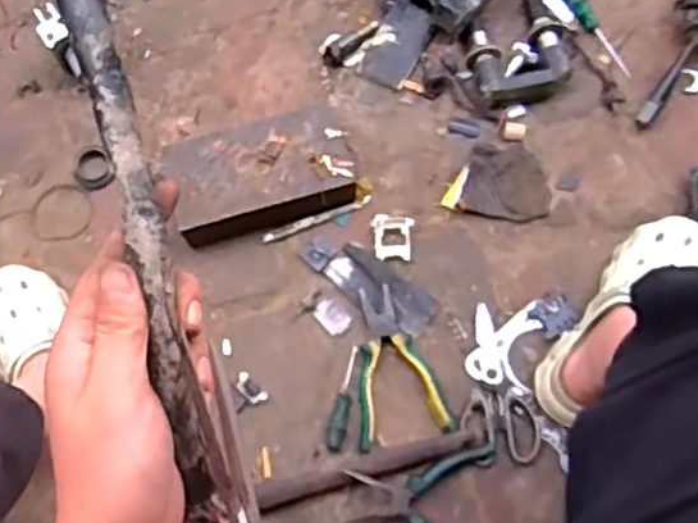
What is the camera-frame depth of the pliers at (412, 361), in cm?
94.9
